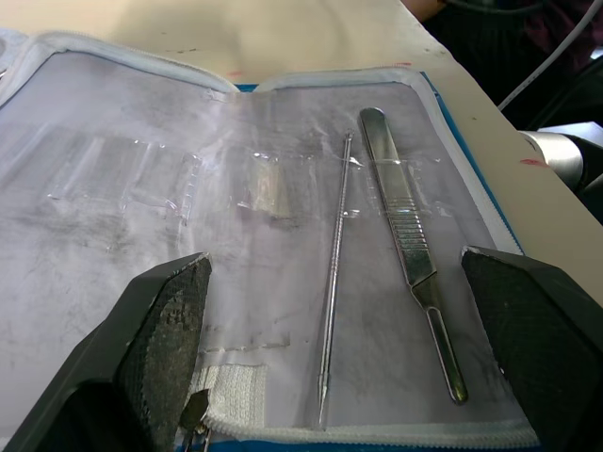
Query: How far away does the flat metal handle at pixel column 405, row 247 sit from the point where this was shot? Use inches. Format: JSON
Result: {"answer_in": 4.1}
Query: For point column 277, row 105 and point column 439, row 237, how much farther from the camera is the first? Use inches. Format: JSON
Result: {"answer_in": 2.1}
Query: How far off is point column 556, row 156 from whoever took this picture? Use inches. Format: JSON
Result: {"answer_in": 12.0}
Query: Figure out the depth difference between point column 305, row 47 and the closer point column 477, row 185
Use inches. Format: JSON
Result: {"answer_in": 4.3}
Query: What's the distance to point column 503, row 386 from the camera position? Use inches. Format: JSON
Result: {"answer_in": 3.2}
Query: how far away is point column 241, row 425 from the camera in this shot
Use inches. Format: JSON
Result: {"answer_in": 2.9}
